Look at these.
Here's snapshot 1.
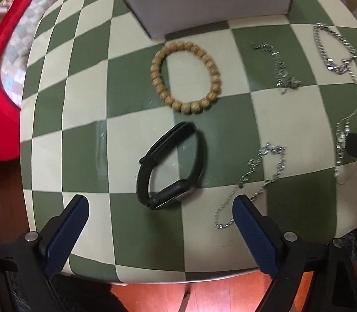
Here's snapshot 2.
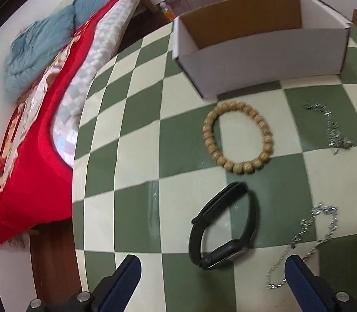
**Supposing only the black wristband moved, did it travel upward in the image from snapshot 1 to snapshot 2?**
no

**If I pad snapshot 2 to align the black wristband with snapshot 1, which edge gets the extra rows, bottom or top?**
bottom

